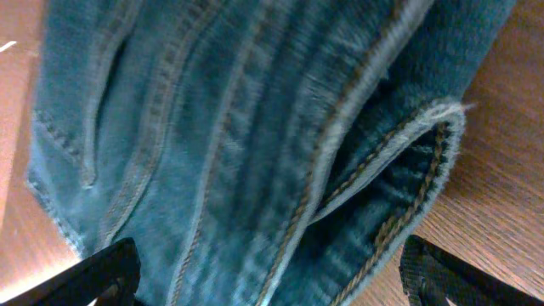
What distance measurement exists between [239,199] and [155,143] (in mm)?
49

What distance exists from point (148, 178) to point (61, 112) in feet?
0.244

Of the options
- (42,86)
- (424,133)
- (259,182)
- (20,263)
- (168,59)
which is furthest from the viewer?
(20,263)

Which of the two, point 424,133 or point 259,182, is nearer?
point 424,133

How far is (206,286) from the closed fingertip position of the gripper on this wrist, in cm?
3.2

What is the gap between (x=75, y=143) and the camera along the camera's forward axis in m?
0.147

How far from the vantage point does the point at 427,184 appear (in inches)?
2.38

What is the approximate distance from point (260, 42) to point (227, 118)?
2.4 centimetres

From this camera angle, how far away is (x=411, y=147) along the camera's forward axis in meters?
0.061

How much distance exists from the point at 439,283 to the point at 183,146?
0.091 metres

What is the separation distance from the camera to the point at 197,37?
88 millimetres

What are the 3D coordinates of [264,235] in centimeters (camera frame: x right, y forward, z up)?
(-0.2, 8.1, -2.4)

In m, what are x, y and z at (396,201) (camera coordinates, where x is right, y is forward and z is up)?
(0.030, 0.066, -0.011)

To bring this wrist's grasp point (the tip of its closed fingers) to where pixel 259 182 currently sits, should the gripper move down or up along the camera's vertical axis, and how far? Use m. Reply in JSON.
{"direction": "up", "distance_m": 0.026}

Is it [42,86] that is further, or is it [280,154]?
[42,86]

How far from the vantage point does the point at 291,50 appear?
0.203 feet

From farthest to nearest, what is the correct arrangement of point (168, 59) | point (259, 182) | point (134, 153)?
point (134, 153), point (168, 59), point (259, 182)

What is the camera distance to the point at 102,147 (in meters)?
0.132

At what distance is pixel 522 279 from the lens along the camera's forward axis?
0.325ft

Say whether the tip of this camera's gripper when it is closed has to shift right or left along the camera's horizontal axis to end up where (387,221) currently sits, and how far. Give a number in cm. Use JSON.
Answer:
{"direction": "right", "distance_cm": 2.9}

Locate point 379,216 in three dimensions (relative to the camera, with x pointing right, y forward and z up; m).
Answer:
(0.027, 0.069, -0.016)

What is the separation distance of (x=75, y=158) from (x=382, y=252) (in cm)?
15.8

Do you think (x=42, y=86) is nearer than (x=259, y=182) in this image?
No

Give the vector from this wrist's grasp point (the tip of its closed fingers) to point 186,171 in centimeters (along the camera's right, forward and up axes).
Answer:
(-3.1, 0.8, 2.7)

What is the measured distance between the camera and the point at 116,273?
0.081 m

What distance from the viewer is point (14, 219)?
0.337 m

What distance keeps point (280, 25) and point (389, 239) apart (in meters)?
0.058
